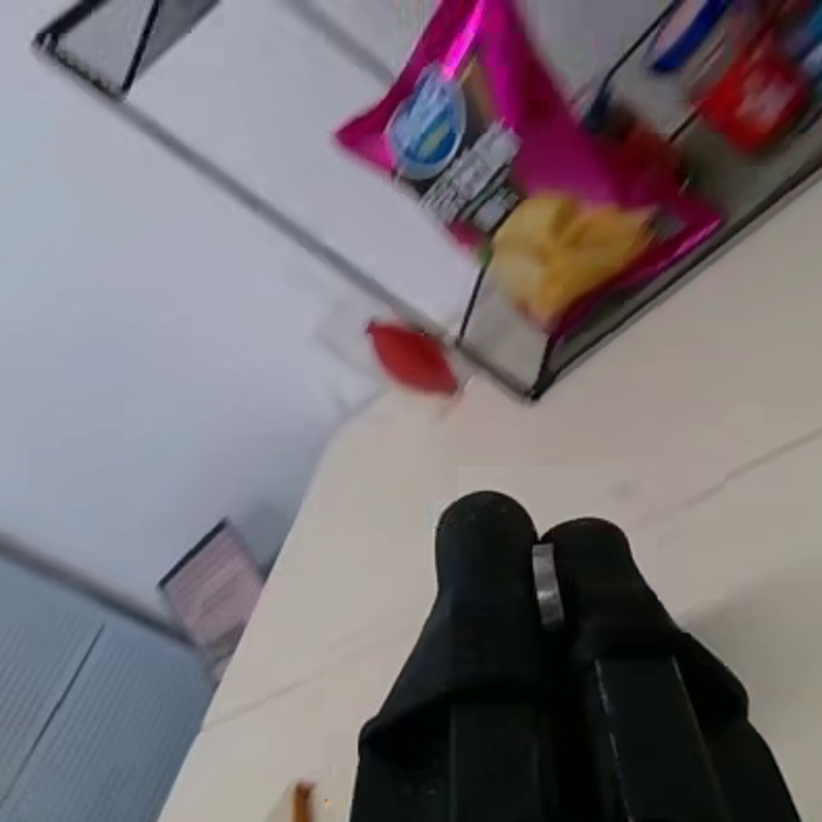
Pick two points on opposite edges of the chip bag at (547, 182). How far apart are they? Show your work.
Actual size ≈ 18.2 cm
Opposite edges: (412, 57), (651, 277)
Apparent size = √((651 - 412)² + (277 - 57)²) = 325 px
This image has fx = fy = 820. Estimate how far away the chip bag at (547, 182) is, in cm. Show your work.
Distance from the camera = focal length · actual size / apparent size = 820 · 18.2 / 325 = 45.9 cm
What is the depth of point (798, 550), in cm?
27.6
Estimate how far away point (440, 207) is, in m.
0.47
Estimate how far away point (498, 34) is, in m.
0.42
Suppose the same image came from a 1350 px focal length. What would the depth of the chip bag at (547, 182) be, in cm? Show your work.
Distance from the camera = focal length · actual size / apparent size = 1350 · 18.2 / 325 = 75.6 cm
